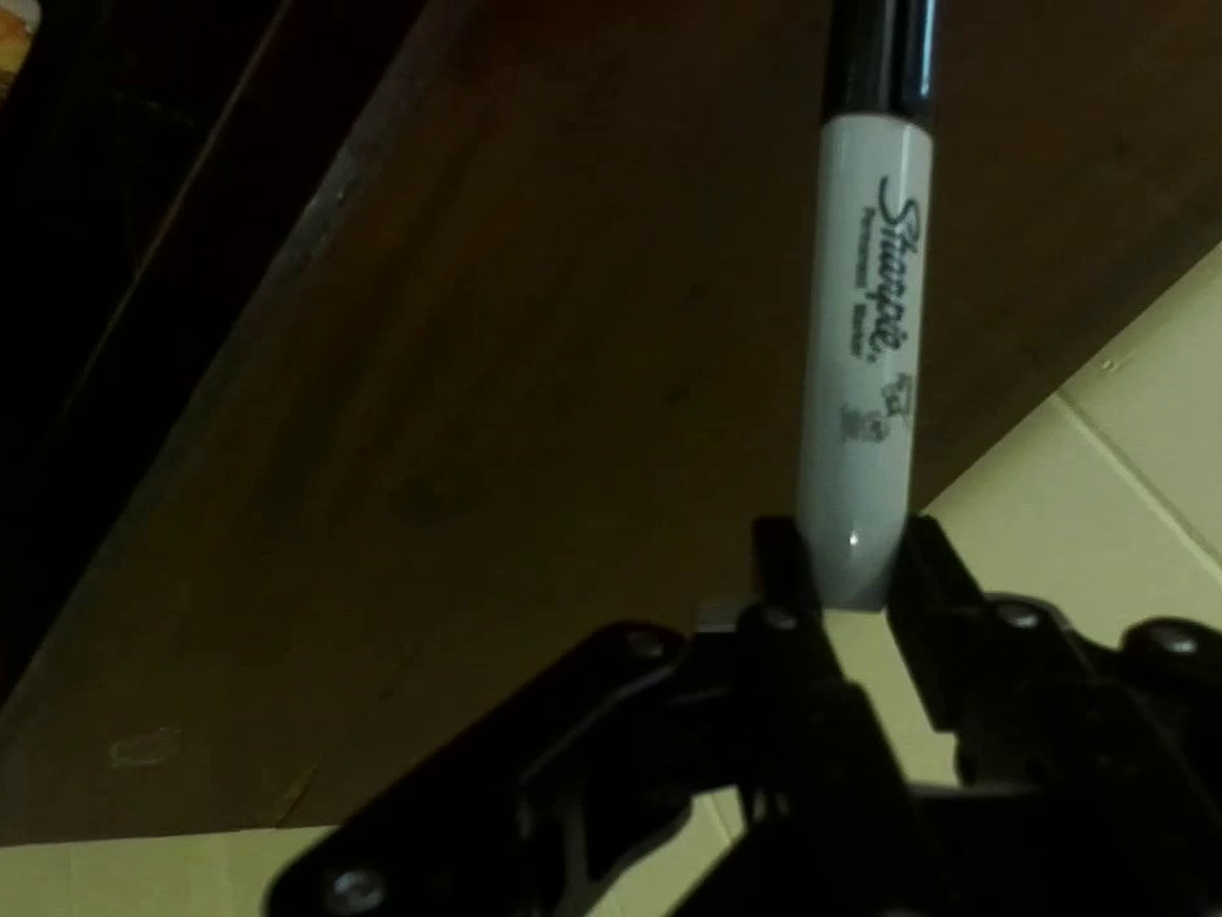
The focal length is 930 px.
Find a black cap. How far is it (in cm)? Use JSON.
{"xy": [877, 57], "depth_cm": 15.2}
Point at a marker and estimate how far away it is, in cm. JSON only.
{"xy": [870, 320], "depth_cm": 15.5}
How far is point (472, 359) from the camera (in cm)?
22.9
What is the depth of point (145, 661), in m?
0.261
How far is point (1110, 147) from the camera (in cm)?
27.2
